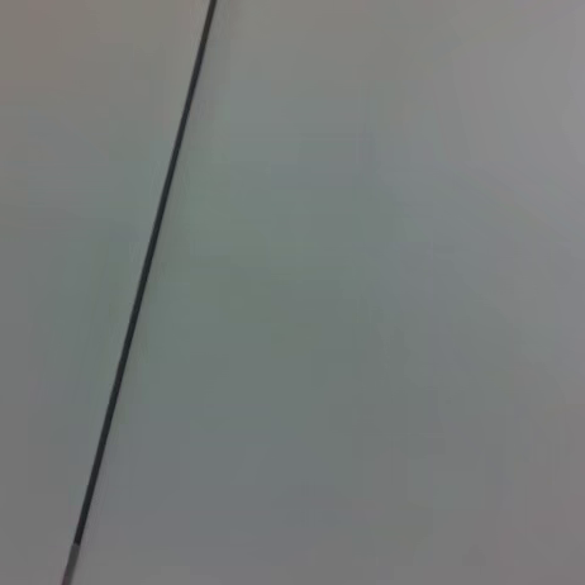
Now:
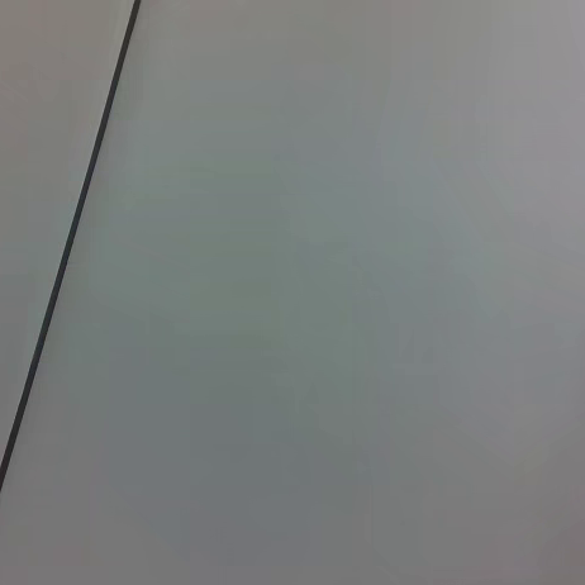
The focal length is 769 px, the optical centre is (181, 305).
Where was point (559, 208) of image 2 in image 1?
out of view
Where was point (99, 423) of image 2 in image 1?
[203, 378]
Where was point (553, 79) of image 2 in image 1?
out of view
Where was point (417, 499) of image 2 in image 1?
[564, 458]
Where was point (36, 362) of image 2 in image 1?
[132, 314]
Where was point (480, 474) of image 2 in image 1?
out of view
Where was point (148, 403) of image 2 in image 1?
[256, 356]
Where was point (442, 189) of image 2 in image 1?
out of view
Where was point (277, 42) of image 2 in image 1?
out of view
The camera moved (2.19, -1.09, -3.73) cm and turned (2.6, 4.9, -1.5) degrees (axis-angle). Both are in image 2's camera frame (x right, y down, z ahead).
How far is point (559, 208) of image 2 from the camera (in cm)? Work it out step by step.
Same point in image 1: out of view, so can't triangulate
Estimated depth: about 47.3 cm
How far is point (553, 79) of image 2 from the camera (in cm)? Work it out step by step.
Same point in image 1: out of view, so can't triangulate
Estimated depth: about 49.2 cm
